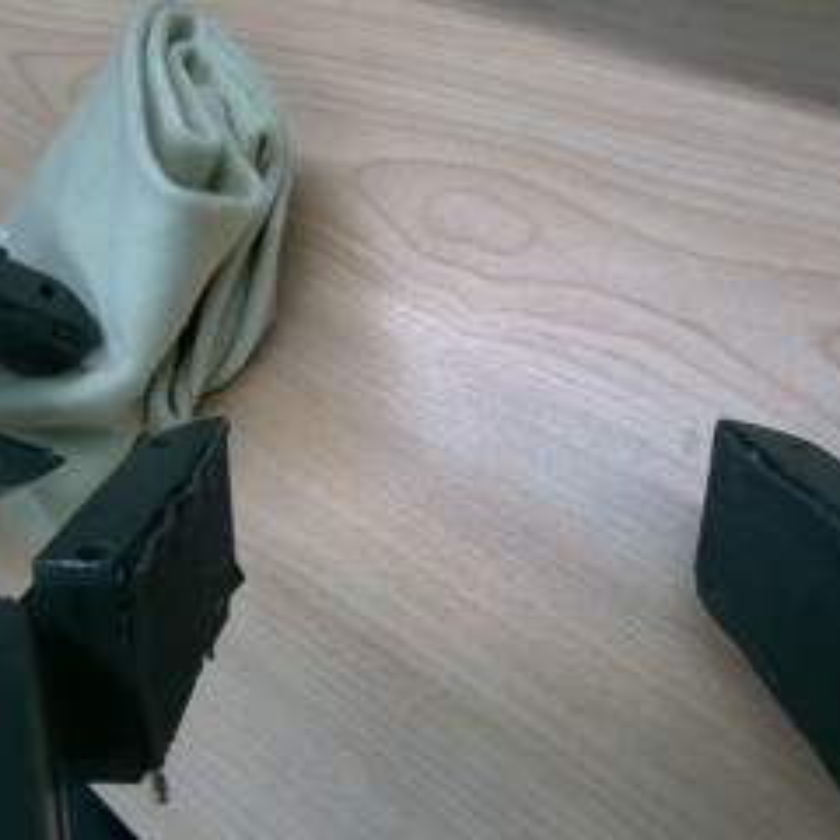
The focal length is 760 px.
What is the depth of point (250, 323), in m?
0.153
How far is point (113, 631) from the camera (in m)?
0.063
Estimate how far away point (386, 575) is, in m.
0.135
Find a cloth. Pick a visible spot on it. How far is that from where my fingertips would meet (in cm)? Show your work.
Where the fingertips would meet: pixel (461, 464), depth ≈ 11.2 cm
Cloth: pixel (148, 211), depth ≈ 11.4 cm
Ahead = object depth - fingertip depth = 11.4 - 11.2 = 0.2 cm
Right of the fingertips ≈ -4.7 cm
Down from the fingertips ≈ -3.8 cm
Total distance = √(ahead² + right² + down²) = √(0.2² + (-4.7)² + (-3.8)²) = 6.0 cm
